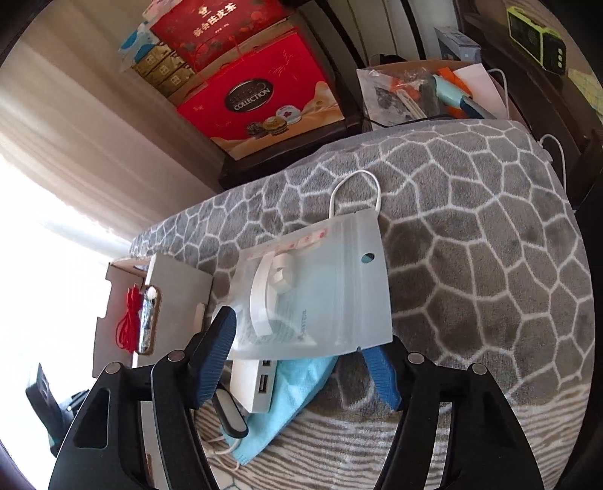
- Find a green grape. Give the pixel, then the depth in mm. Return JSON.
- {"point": null, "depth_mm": null}
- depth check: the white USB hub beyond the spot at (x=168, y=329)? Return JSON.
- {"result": false}
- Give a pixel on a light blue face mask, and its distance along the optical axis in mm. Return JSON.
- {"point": [294, 396], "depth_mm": 111}
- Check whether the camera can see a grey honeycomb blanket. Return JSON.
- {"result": true}
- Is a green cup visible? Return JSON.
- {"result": false}
